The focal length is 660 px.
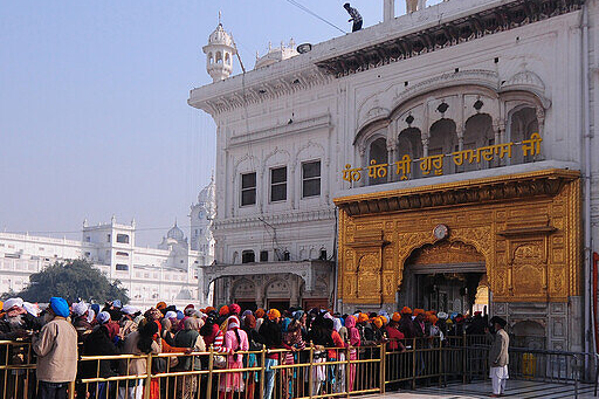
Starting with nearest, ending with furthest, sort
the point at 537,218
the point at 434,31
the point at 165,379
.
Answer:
the point at 165,379
the point at 537,218
the point at 434,31

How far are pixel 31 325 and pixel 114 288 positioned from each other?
6051 centimetres

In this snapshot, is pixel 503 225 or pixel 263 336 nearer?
pixel 263 336

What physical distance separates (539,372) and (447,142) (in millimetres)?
6987

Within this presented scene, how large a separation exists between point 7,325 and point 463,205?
38.8 feet

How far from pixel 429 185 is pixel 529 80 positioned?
340cm

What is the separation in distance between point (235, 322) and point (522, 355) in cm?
812

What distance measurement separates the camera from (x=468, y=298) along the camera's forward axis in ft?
71.4

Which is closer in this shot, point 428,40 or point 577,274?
point 577,274

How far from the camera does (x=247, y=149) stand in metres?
22.8

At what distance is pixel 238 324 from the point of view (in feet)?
30.5

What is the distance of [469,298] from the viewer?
70.8 feet

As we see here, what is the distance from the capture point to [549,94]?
15.7m

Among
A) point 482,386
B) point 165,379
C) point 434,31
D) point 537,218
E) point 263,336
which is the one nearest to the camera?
point 165,379

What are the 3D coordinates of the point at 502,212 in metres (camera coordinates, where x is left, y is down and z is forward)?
(-4.84, 0.33, 15.57)

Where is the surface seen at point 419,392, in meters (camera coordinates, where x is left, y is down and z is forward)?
(-2.16, 3.46, 11.43)

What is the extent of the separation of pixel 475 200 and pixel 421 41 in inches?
197

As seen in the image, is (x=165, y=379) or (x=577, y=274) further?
(x=577, y=274)

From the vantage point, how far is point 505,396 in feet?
36.3

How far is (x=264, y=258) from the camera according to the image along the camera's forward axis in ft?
70.5

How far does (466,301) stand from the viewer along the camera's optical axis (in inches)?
876

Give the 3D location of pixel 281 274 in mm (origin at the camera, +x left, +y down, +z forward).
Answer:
(559, 2394, 20648)

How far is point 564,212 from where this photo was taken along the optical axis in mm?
14628
